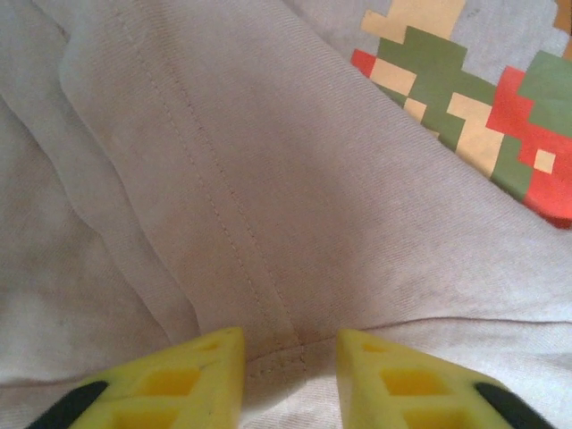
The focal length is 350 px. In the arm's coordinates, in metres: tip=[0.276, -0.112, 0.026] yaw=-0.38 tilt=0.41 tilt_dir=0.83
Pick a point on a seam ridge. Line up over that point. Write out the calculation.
Seam ridge: at (231, 241)
Where the gripper would land: (283, 328)
Gap right in the picture ~ -0.016 m
Gap up in the picture ~ 0.026 m
Picture right, in the arm's axes = (cos(yaw), sin(yaw)) = (cos(-0.38), sin(-0.38)) = (0.929, -0.371)
Picture up, in the arm's axes = (-sin(yaw), cos(yaw)) = (0.371, 0.929)
Move = gap right * picture right + gap up * picture up = -0.016 * (0.929, -0.371) + 0.026 * (0.371, 0.929) = (-0.005, 0.030) m
New position = tip + move = (0.276, -0.112) + (-0.005, 0.030) = (0.271, -0.082) m
Length of the move = sqrt((-0.005)**2 + 0.030**2) = 0.030 m
Lined up already (within 0.02 m)? 0.030 >= 0.02, so no
